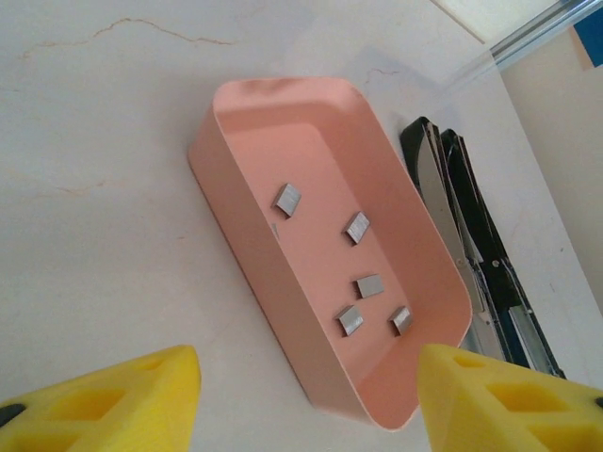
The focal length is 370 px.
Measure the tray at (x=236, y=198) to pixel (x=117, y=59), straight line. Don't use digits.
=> Ten centimetres.
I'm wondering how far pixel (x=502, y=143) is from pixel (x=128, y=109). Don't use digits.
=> Fifty-five centimetres.
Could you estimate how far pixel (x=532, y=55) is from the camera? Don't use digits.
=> Seventy-three centimetres.
